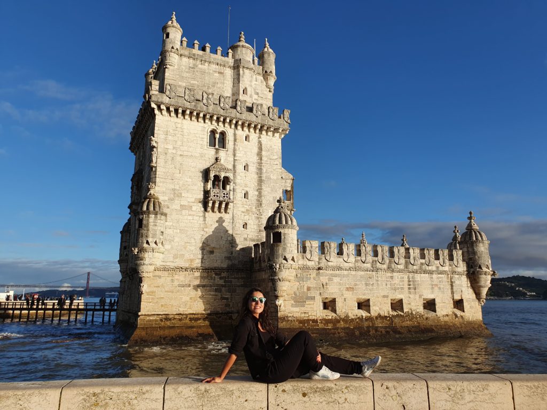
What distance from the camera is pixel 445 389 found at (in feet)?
19.1

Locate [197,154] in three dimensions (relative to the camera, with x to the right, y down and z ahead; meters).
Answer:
(-5.04, -3.36, 25.80)

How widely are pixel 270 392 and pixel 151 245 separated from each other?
60.4 feet

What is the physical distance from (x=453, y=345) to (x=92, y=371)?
2022 centimetres

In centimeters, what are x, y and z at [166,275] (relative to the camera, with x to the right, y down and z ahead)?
(-649, 429, 2347)

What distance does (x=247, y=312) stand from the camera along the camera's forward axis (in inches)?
254

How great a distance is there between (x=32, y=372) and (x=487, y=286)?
2845cm

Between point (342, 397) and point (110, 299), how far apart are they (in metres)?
52.1

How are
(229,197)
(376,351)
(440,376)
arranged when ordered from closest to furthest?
(440,376) → (376,351) → (229,197)

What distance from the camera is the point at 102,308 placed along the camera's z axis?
41.2 meters

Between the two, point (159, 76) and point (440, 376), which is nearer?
point (440, 376)

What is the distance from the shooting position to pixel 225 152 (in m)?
26.7

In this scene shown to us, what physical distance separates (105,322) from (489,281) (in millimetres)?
38670

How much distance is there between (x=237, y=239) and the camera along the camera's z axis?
25891 millimetres

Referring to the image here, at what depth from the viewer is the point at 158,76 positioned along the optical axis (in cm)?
2892

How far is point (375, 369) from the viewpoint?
16203 mm

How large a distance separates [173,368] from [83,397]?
1205 centimetres

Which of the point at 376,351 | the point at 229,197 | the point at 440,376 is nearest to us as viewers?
the point at 440,376

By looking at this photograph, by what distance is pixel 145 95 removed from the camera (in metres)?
28.4

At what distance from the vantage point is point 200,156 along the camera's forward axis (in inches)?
1018

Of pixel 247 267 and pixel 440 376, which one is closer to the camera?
pixel 440 376

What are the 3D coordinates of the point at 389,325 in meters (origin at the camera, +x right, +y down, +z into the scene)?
(7.54, 7.81, 25.11)
